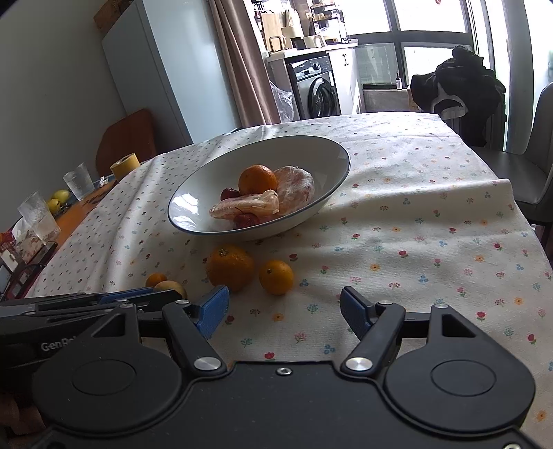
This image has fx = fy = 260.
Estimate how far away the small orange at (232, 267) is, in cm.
20.2
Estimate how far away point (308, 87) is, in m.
1.64
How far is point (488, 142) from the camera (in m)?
0.85
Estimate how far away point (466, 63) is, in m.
0.72
